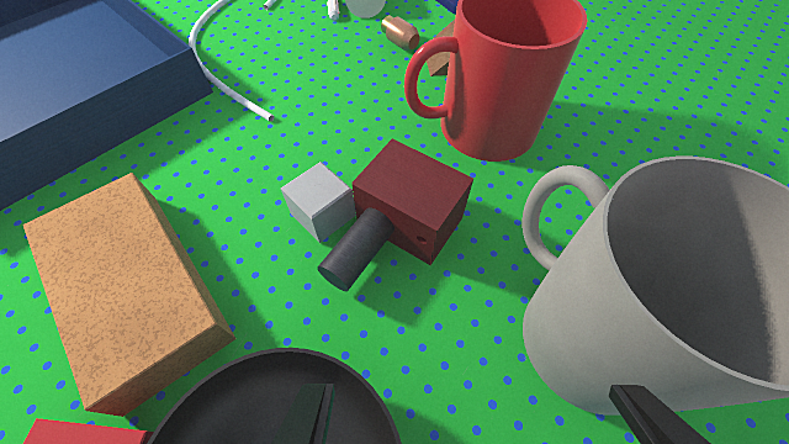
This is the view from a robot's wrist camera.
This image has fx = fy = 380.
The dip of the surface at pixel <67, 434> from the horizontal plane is 0°.
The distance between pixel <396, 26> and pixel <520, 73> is 19.1 centimeters.
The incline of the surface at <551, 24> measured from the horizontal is 90°.
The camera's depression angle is 58°.
